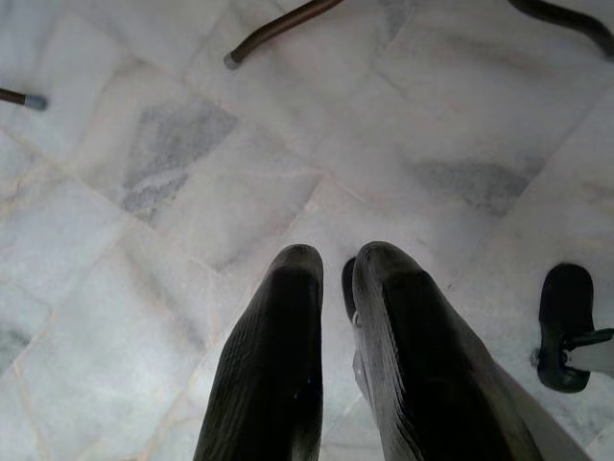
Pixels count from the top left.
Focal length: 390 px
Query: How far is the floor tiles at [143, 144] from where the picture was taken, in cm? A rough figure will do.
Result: It's roughly 72 cm from the lens.
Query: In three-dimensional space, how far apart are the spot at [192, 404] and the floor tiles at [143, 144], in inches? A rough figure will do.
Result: ~19 in
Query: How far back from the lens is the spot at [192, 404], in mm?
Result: 689 mm, roughly.
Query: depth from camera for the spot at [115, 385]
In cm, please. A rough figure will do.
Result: About 71 cm.
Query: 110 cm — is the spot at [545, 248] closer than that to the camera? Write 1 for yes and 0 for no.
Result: 1
